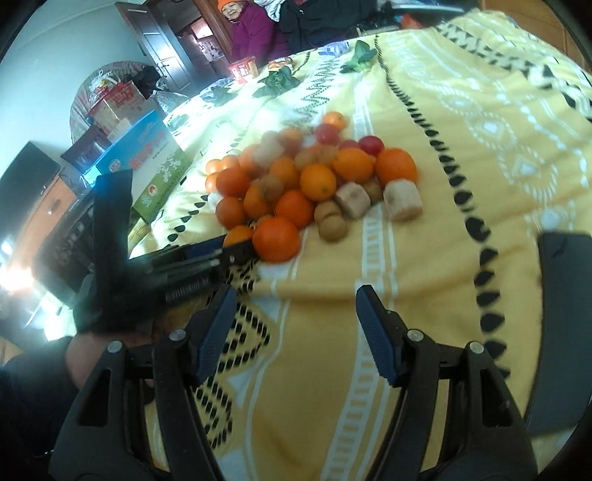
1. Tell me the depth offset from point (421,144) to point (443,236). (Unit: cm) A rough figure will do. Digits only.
-7
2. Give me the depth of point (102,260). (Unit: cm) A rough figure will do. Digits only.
10
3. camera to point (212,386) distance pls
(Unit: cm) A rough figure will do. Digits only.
14
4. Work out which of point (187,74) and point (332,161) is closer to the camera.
point (332,161)
